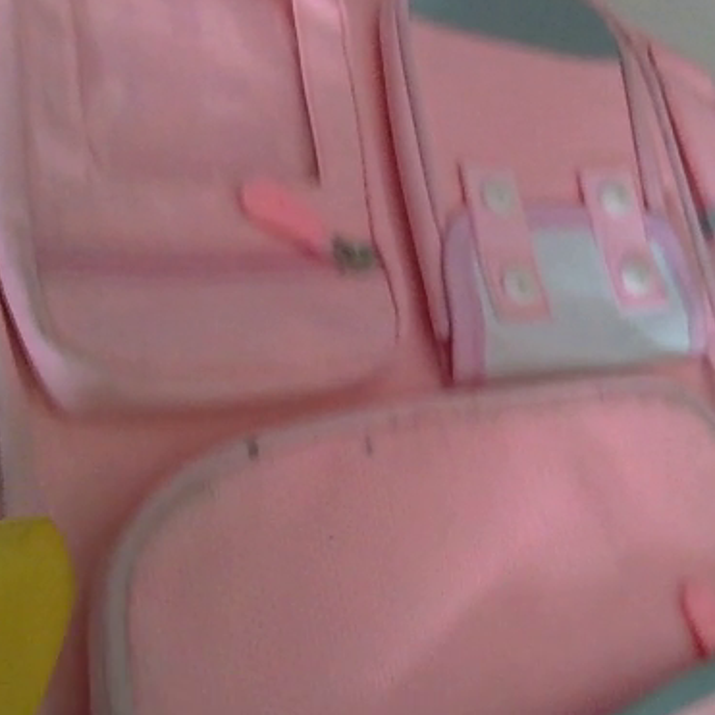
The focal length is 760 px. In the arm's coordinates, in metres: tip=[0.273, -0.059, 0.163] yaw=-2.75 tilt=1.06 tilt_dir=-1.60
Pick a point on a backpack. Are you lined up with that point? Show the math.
Backpack: at (345, 272)
Spot straight below the gripper: (197, 588)
Gap right in the picture: about 0.037 m
Gap up in the picture: about 0.089 m
Picture right, in the arm's axes = (cos(yaw), sin(yaw)) = (cos(-2.75), sin(-2.75)) = (-0.924, -0.382)
Picture up, in the arm's axes = (-sin(yaw), cos(yaw)) = (0.382, -0.924)
Move = gap right * picture right + gap up * picture up = 0.037 * (-0.924, -0.382) + 0.089 * (0.382, -0.924) = (0.000, -0.096) m
New position = tip + move = (0.273, -0.059) + (0.000, -0.096) = (0.273, -0.155) m
Length of the move = sqrt(0.000^2 + (-0.096)^2) = 0.096 m
Lined up (within 0.02 m)? 0.096 >= 0.02, so no
